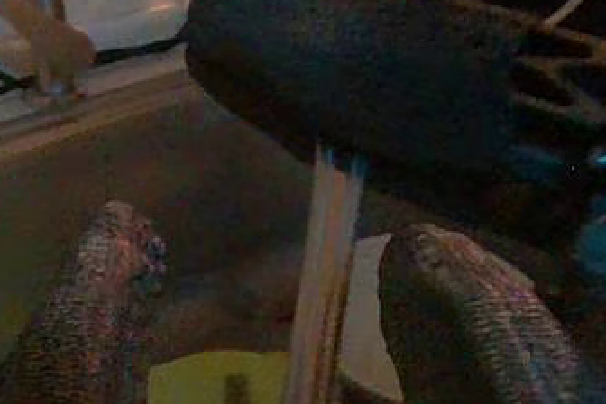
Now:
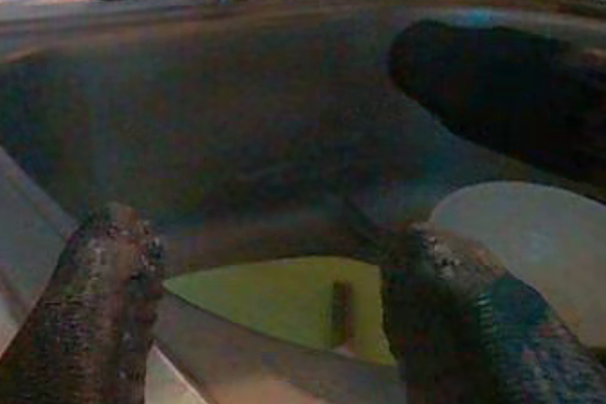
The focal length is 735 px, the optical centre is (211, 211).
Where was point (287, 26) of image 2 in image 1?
[130, 119]
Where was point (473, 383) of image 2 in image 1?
on the gripper
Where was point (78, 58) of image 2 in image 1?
out of view
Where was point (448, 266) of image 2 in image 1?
on the gripper
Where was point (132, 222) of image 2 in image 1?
on the gripper
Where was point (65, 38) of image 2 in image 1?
out of view
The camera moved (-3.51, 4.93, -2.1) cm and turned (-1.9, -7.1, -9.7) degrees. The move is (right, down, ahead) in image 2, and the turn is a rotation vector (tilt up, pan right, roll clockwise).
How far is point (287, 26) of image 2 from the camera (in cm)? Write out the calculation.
In image 1: (130, 119)
Lens distortion: small
With the camera's turn undone = (130, 119) rotated by (1.9, 7.1, 9.7) degrees = (240, 90)
Shift in y = 90 − 26 = 64 px
Pixels from centre = 90 − 211 = -121 px
Depth = (focal length × move down − pixels from centre × move ahead) / shift = (735 × 4.93 − (-121) × (-2.1)) / 64 = (3623.55 − 254.1) / 64 = 3369.45 / 64 = 52.6 cm
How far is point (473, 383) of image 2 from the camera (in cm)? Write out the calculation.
In image 1: it moves with the camera, so can't triangulate
Depth by eye ≈ 7.1 cm
